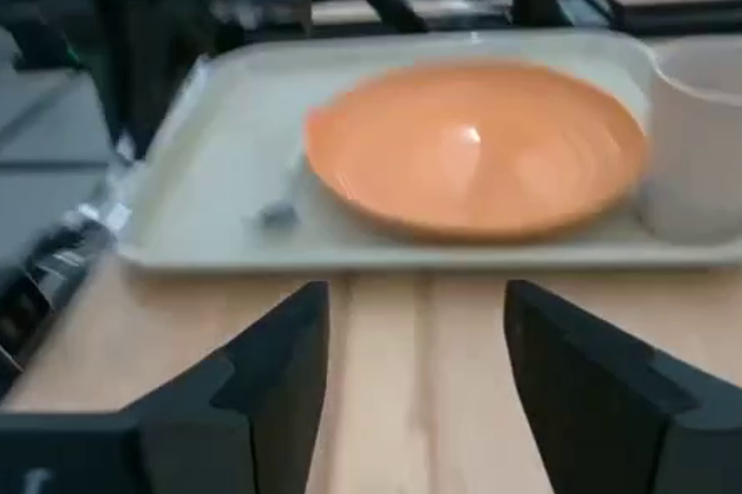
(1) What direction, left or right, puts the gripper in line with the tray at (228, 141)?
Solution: left
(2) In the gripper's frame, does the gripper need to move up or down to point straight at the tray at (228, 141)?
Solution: down
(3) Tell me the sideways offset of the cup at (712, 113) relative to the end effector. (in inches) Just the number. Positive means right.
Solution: +6.4
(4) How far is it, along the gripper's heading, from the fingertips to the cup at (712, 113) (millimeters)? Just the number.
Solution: 174
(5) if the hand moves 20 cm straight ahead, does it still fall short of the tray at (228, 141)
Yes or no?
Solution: yes
